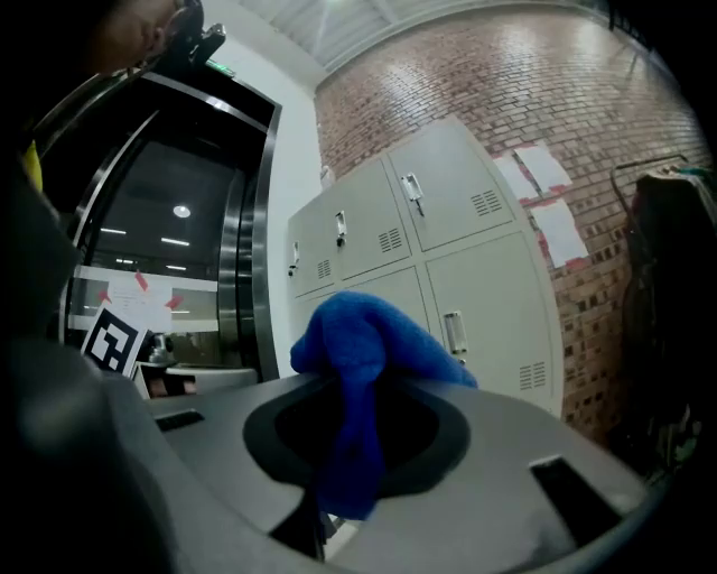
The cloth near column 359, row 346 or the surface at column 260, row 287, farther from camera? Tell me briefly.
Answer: That's the surface at column 260, row 287.
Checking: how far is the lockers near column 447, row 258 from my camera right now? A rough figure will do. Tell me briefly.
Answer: Looks like 40 centimeters.
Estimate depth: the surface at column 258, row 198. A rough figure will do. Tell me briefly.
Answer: Depth: 74 centimeters.
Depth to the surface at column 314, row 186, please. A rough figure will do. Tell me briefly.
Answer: Maybe 121 centimeters.
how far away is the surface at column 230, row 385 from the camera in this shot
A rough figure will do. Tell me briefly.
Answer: The surface at column 230, row 385 sits about 14 centimeters away.
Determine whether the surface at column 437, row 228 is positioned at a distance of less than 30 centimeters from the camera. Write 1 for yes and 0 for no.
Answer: 0
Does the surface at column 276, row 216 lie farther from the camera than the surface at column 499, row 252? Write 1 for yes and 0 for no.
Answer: 1
